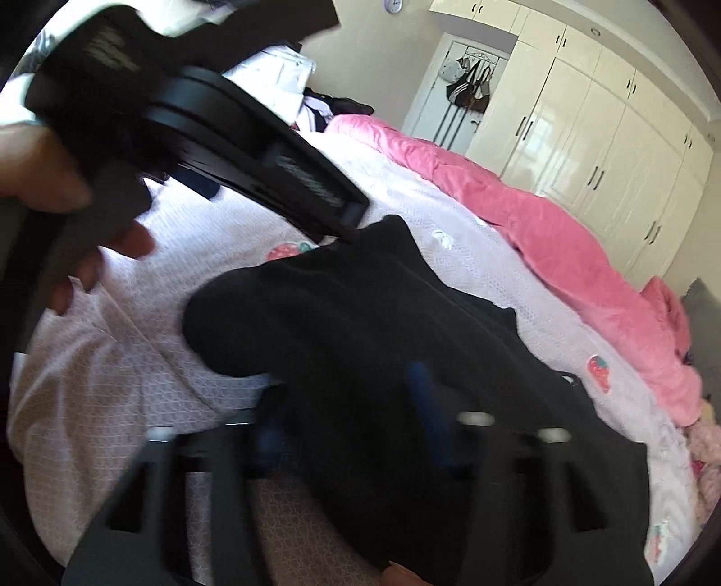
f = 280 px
As for point (x=360, y=464) and point (x=432, y=78), the farther away is point (x=432, y=78).
Straight-line distance, point (x=258, y=337) to point (x=538, y=97): 286 centimetres.
By my estimate, point (x=568, y=280) is 40 centimetres from the camera.
The estimated depth of point (x=538, y=97) from the camera is 159 centimetres.
Relative to the camera, point (x=467, y=322) is deeper than point (x=210, y=385) by 8 centimetres.
Point (x=258, y=337) has a depth from the camera of 13 centimetres.
